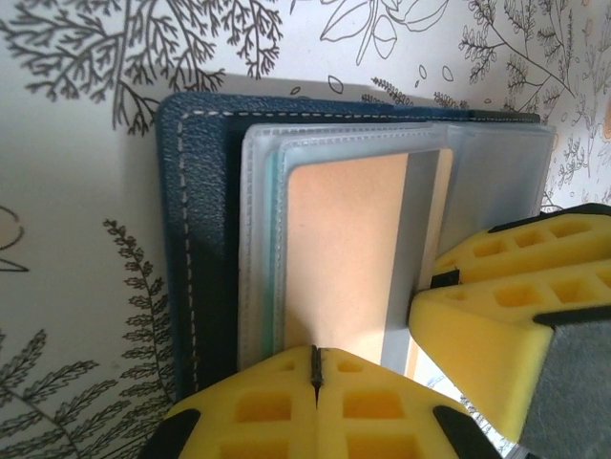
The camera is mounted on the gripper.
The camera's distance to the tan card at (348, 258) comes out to 0.093 m.
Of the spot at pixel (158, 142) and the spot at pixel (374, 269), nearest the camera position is the spot at pixel (158, 142).
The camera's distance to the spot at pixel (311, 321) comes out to 0.092 m.
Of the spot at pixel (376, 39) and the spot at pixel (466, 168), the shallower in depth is the spot at pixel (376, 39).
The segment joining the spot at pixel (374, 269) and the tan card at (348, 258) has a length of 0.012 m.
